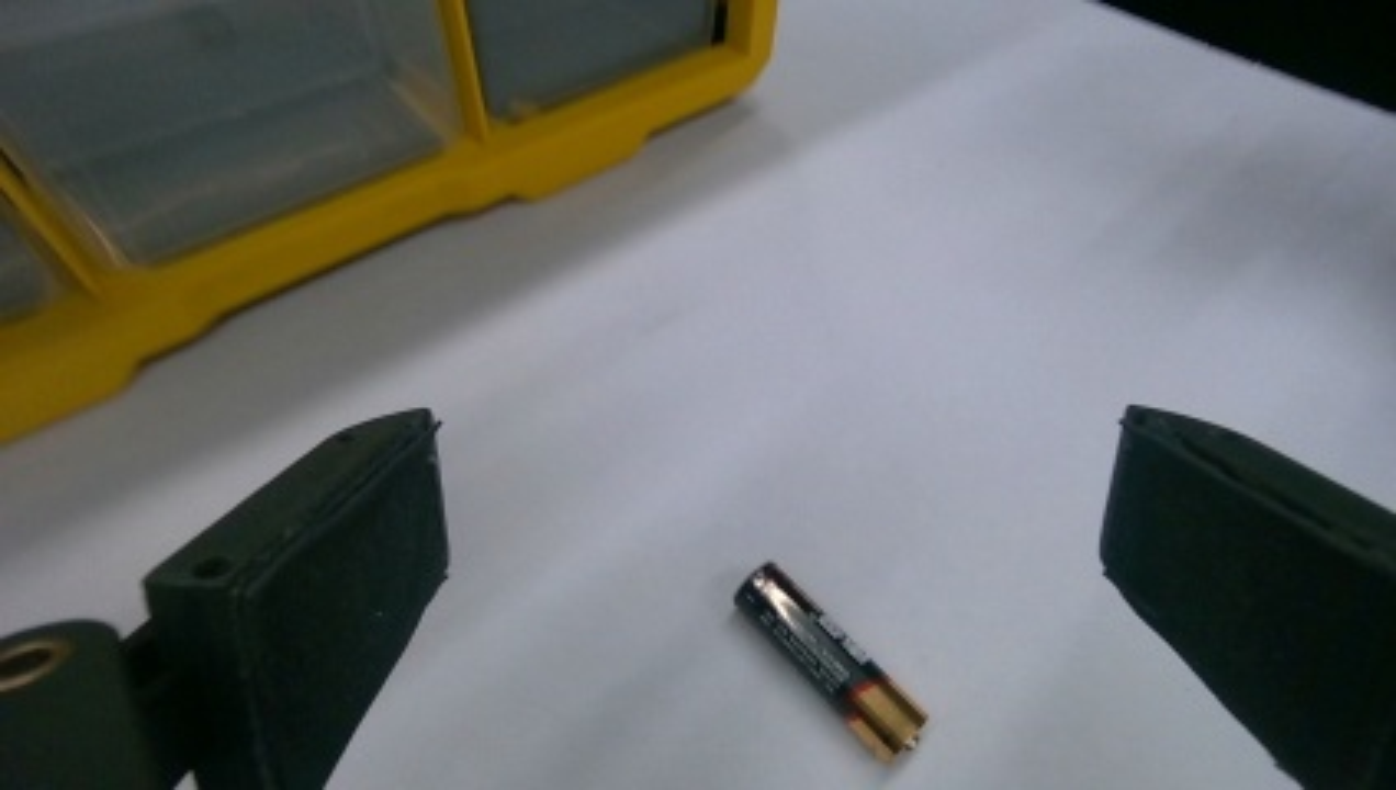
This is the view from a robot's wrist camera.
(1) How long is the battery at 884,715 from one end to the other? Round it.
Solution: 5 centimetres
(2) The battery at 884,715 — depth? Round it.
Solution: 15 centimetres
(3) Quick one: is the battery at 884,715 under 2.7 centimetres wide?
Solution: yes
